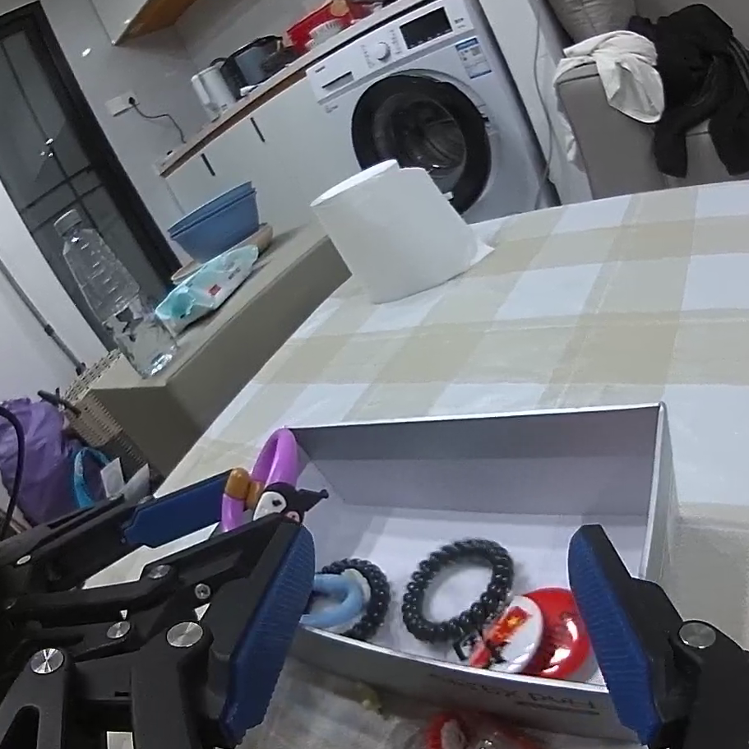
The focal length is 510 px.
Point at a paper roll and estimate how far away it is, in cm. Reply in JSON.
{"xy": [399, 236], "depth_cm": 45.4}
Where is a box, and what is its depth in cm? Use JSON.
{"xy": [518, 481], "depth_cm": 21.0}
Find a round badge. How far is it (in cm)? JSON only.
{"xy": [509, 644], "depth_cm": 16.6}
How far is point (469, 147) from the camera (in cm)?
125.4
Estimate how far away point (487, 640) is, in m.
0.174
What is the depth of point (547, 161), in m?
1.292
